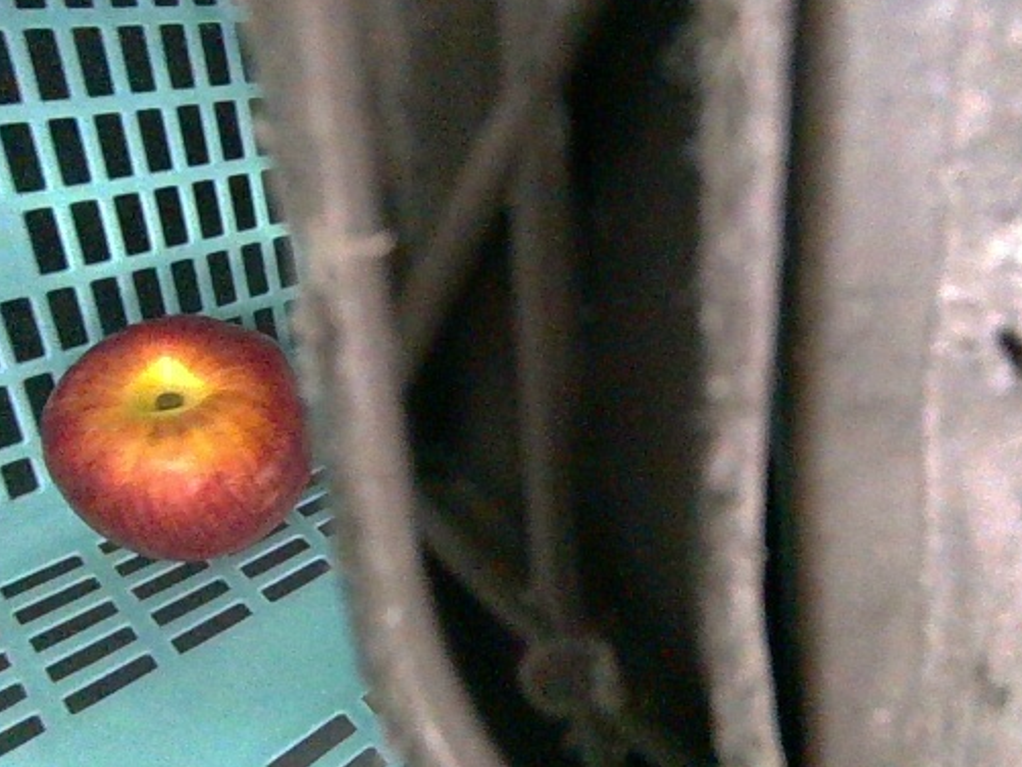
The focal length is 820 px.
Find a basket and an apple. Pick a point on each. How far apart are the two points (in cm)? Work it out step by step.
Basket: pixel (121, 686), depth ≈ 21.9 cm
Apple: pixel (176, 447), depth ≈ 21.7 cm
Gap in the image plane ≈ 6.7 cm
Depth gap = 21.9 - 21.7 = 0.2 cm
Distance = sqrt(gap in the image plane^2 + depth gap^2) = sqrt(6.7^2 + 0.2^2) = 6.7 cm
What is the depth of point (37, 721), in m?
0.210
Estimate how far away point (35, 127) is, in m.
0.235
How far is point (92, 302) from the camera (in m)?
0.255
